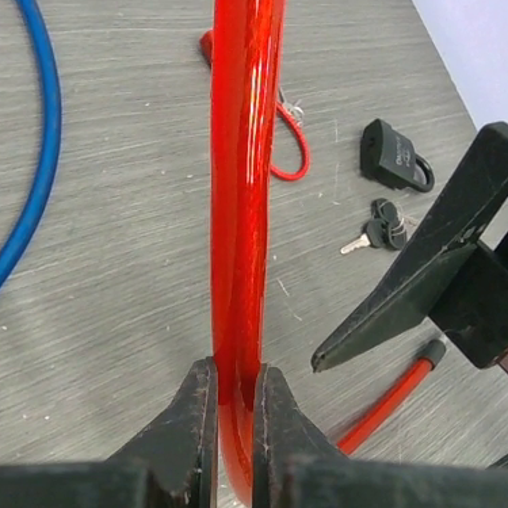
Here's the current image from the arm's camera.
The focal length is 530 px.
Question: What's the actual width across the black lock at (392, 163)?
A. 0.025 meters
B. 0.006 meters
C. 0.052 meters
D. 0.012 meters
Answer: C. 0.052 meters

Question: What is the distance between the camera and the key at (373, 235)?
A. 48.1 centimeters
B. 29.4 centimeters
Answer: A. 48.1 centimeters

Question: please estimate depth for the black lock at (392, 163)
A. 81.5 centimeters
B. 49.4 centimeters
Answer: B. 49.4 centimeters

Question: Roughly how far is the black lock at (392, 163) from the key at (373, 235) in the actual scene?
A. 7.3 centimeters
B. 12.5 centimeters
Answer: A. 7.3 centimeters

